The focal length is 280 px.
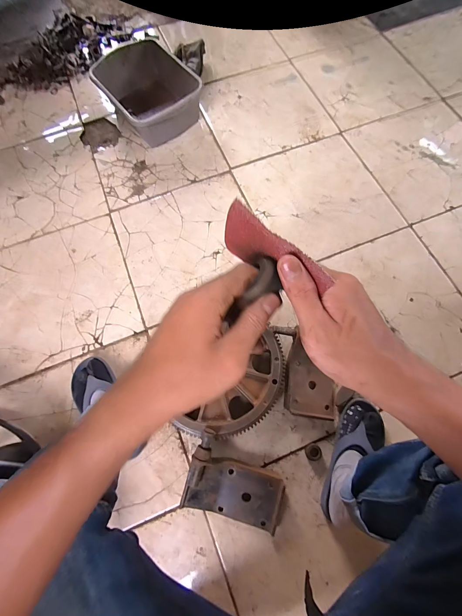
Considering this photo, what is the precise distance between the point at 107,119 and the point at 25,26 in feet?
1.982

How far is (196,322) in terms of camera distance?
0.580ft

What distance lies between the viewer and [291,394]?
25.09 inches

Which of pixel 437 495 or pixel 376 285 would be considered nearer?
pixel 437 495

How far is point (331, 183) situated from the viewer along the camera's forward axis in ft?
2.838

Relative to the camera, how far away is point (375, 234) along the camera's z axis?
2.640ft

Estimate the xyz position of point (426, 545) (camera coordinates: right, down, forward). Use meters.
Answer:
(0.189, 0.229, 0.268)

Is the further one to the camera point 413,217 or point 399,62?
point 399,62

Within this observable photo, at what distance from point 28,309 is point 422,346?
1.047 metres

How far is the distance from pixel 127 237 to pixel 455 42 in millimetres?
1423

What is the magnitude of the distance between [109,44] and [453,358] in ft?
5.238

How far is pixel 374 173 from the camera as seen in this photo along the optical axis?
2.864 ft

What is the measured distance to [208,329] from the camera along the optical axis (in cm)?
17.7

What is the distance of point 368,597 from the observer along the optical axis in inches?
12.31

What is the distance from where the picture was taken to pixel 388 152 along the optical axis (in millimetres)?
896

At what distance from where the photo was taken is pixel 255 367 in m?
0.669

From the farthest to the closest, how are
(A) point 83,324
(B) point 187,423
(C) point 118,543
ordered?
(A) point 83,324 > (B) point 187,423 > (C) point 118,543

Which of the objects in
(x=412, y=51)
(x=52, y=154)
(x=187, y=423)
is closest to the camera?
(x=187, y=423)

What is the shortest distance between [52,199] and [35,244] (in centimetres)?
16.5

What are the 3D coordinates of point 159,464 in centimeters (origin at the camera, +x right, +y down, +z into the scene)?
(-16.0, 35.2, 62.4)

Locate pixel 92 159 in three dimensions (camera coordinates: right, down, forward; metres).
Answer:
(-0.466, -0.499, 0.931)

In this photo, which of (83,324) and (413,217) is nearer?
(83,324)

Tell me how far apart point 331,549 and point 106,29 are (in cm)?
181.5
